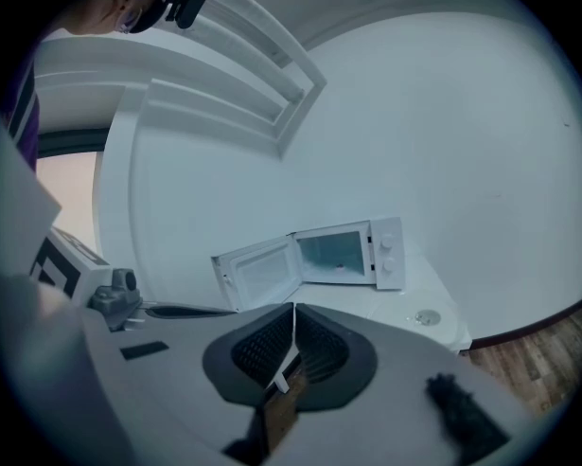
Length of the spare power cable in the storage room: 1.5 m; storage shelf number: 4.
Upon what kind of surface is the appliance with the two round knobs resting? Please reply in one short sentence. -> The appliance is resting on a white tabletop.
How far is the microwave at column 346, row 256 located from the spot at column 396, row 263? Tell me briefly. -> Estimated: 37.9 cm.
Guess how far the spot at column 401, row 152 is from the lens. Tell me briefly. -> The camera is 57.8 cm from the spot at column 401, row 152.
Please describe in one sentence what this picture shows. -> A wide-angle view past a gripper with dark jaws shows a white microwave with its door open, standing against a pale wall, with a wood-patterned floor visible to the right.
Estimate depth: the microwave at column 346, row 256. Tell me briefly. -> Roughly 75.8 cm.
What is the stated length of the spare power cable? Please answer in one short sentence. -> The spare power cable is 1.5 m long.
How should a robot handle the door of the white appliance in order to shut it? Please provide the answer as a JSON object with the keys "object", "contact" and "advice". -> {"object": "appliance door", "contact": "the outer face, near the free edge", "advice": "Push gently along the arc of the hinge until the door closes, and keep the gripper clear of the gap."}
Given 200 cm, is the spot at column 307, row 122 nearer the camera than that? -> yes
